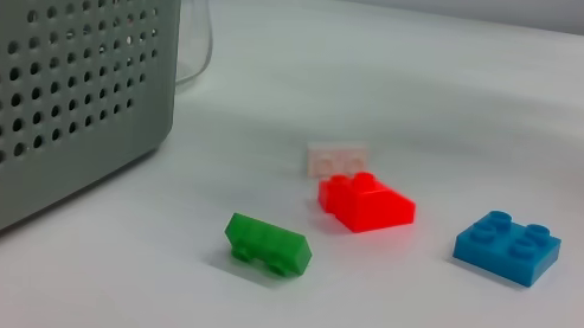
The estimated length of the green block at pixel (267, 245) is 3.4 cm.
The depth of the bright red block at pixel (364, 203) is 31.0 cm.
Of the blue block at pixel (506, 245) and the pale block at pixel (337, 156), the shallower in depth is the blue block.
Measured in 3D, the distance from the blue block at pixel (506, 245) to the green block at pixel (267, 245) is 9.8 cm.
